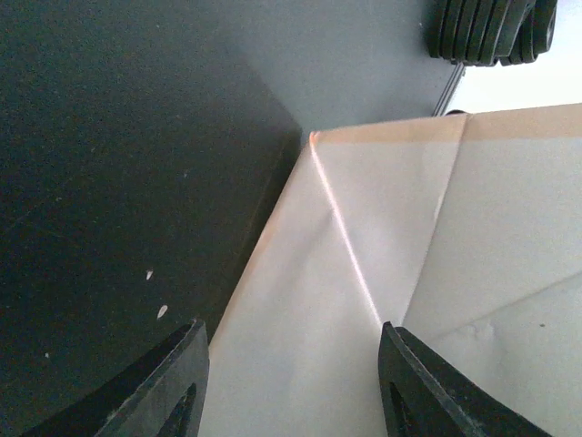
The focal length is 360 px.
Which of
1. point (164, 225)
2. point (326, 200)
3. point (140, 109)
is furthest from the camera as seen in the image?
point (326, 200)

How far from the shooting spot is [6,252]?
72 mm

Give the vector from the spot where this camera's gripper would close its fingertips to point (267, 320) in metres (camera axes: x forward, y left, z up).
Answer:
(0.057, 0.011, -0.010)

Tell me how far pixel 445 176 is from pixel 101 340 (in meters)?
0.12

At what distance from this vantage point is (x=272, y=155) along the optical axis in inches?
5.89

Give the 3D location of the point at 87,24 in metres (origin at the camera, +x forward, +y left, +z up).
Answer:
(0.071, 0.041, 0.040)

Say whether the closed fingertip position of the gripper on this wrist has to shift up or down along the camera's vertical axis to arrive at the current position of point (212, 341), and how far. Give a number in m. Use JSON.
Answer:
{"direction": "down", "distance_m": 0.020}

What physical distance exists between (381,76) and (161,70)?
18.1 centimetres

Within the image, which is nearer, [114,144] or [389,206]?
[114,144]

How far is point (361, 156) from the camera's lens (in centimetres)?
14.4

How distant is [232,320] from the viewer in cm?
15.7

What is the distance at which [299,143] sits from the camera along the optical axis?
0.545 ft

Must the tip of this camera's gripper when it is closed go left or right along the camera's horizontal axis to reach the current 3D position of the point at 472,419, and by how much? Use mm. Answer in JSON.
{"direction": "right", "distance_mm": 26}

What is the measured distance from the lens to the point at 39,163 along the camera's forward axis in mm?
72

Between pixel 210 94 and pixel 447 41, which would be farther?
pixel 447 41

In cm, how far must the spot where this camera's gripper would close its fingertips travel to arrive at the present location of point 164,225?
5.3

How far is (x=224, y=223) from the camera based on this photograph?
0.14m

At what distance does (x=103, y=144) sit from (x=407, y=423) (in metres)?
0.09

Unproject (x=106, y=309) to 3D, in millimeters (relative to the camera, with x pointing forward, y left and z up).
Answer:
(100, 52, -25)

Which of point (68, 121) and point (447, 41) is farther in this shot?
point (447, 41)

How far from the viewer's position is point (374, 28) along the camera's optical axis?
0.646 ft

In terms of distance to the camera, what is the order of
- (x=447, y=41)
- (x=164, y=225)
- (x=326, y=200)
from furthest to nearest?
(x=447, y=41), (x=326, y=200), (x=164, y=225)

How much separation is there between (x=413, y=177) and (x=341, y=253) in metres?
0.04

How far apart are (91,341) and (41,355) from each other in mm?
13

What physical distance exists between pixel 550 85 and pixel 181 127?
0.66 meters

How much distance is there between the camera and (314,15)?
14.1cm

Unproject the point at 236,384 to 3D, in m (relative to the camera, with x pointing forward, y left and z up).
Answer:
(0.150, 0.023, -0.069)
